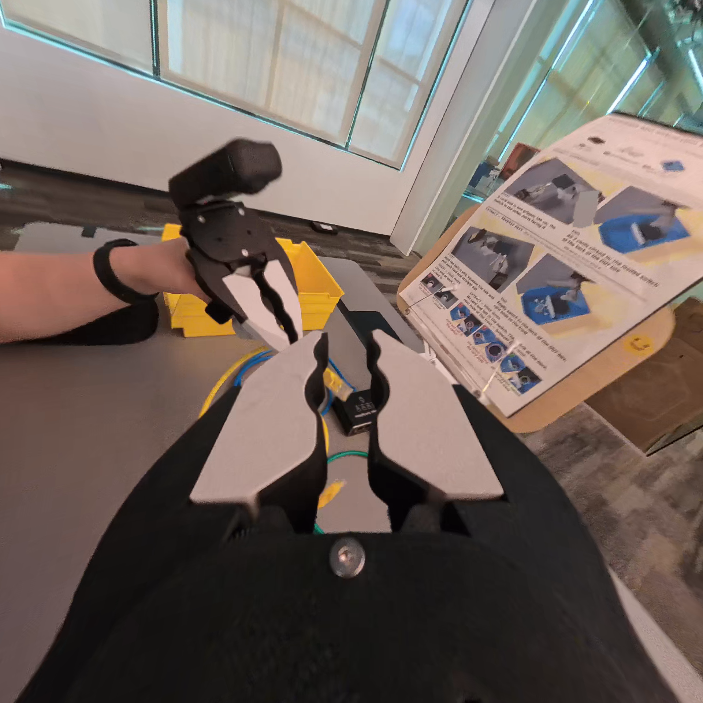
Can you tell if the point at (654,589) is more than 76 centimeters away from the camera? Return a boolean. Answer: True
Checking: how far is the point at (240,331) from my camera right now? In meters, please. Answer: 0.298
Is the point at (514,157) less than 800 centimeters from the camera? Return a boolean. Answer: True
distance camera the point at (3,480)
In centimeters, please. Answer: 28.7
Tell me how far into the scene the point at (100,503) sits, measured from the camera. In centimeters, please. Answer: 30.0
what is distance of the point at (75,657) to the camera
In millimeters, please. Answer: 43
